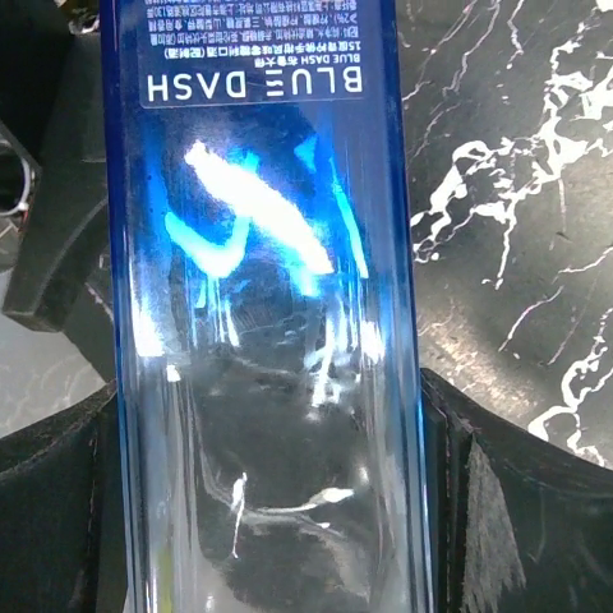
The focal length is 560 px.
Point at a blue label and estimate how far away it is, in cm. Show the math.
Location: (229, 51)
Edge pixels: (138, 53), (363, 53)
Apparent size = 363 - 138 = 225 px
Actual size: about 4.5 cm
Distance = focal length * actual size / apparent size = 560 * 4.5 / 225 = 11.2 cm
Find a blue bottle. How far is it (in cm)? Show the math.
Location: (267, 316)
Edge pixels: (116, 313), (411, 298)
Apparent size = sqrt((411 - 116)^2 + (313 - 298)^2) = 295 px
Actual size: about 5.8 cm
Distance = focal length * actual size / apparent size = 560 * 5.8 / 295 = 11.0 cm
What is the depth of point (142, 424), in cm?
10.7
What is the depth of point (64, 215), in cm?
16.2
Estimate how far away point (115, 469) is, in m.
0.106
